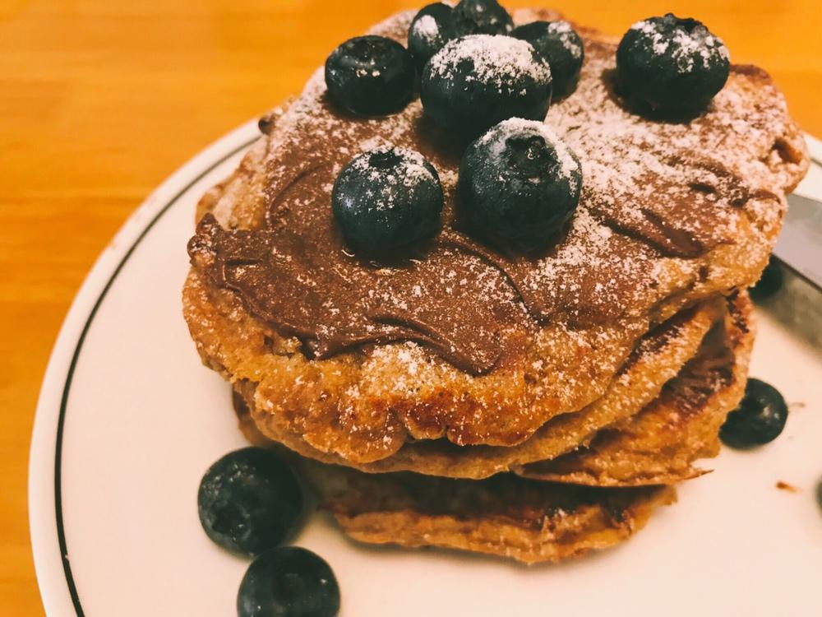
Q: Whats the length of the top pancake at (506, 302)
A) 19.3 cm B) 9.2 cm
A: B
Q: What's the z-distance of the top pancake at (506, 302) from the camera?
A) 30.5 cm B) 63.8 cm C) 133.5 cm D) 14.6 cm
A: D
